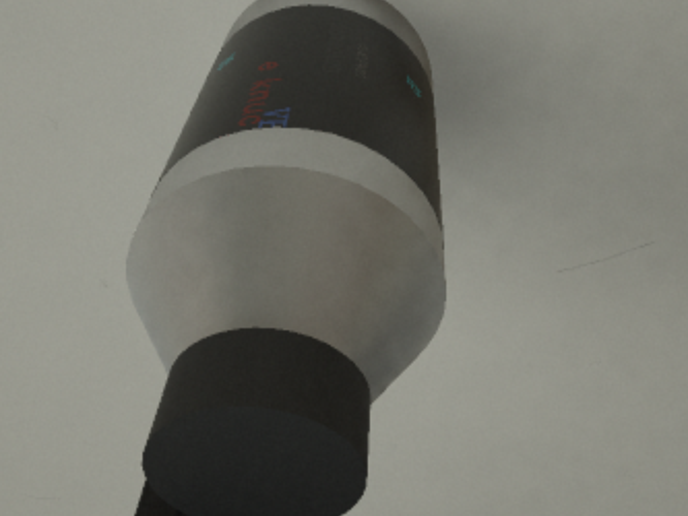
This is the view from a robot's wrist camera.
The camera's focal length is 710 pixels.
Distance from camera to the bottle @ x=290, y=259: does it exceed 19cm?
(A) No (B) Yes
(A)
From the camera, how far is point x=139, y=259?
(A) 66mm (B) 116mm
(B)
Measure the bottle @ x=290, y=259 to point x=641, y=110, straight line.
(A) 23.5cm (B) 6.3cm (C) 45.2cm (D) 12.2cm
(D)
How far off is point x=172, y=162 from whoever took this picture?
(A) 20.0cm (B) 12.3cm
(B)
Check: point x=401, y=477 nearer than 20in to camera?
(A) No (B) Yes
(B)
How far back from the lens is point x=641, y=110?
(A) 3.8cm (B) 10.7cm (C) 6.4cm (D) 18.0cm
(D)
